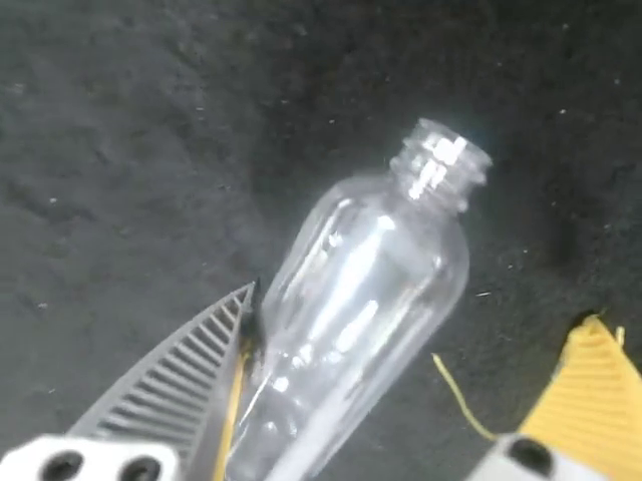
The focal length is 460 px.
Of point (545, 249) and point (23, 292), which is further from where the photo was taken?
point (23, 292)

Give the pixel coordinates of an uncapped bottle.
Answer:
(361, 302)

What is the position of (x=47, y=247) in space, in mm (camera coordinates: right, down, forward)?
(-96, 4, 168)

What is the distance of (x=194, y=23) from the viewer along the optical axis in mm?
130

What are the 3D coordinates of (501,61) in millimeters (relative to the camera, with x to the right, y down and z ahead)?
(50, -46, 120)

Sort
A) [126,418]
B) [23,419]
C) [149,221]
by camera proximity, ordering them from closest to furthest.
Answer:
[126,418], [149,221], [23,419]

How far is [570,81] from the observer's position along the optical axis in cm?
11.9

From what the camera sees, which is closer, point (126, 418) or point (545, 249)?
point (126, 418)

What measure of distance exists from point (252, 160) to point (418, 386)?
0.097 metres

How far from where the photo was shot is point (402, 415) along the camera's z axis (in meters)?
0.168

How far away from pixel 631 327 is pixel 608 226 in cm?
3.4

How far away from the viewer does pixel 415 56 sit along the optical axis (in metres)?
0.124

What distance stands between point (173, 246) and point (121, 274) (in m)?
0.024

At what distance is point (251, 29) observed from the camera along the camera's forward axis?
5.10 inches

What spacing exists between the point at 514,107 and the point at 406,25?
1.43 inches

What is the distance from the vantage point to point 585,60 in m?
0.116

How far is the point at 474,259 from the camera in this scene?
14.0 cm

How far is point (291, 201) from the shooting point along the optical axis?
0.146 metres
